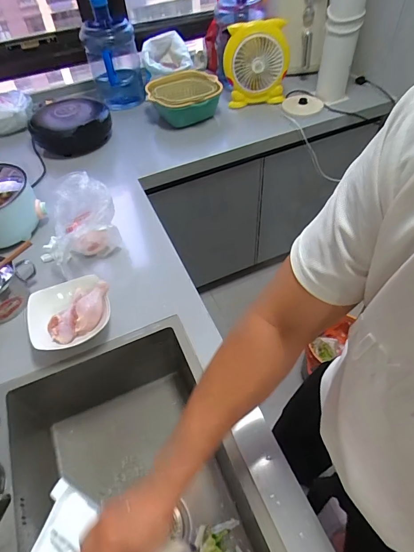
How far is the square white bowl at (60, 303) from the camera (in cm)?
79.2
